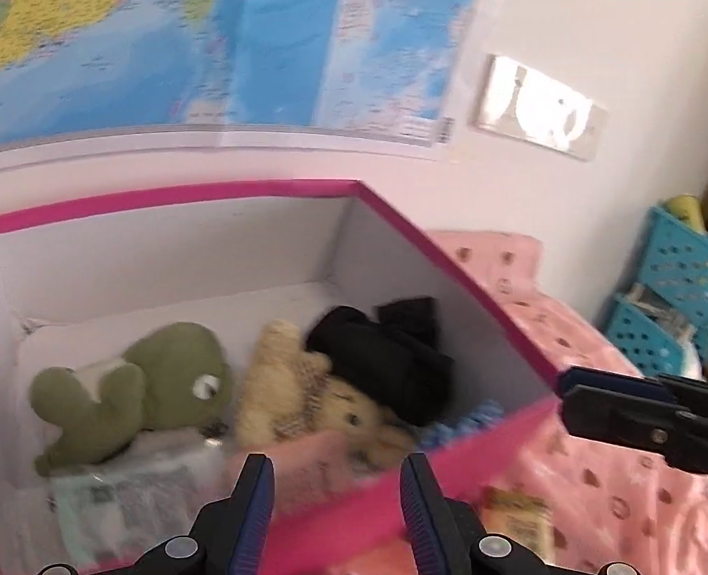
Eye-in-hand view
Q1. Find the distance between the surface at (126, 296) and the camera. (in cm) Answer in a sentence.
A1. The distance between the lens and the surface at (126, 296) is 30.3 cm.

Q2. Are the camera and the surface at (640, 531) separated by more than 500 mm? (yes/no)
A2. no

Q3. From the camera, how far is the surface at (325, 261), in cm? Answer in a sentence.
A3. The depth of the surface at (325, 261) is 39.3 cm.

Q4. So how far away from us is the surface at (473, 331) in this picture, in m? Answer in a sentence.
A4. In camera coordinates, the surface at (473, 331) has a depth of 0.269 m.

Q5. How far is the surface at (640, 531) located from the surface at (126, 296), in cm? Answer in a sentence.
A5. From the surface at (640, 531) to the surface at (126, 296) it is 43.8 cm.

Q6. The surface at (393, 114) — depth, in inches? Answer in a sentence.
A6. The distance between the lens and the surface at (393, 114) is 14.6 in.

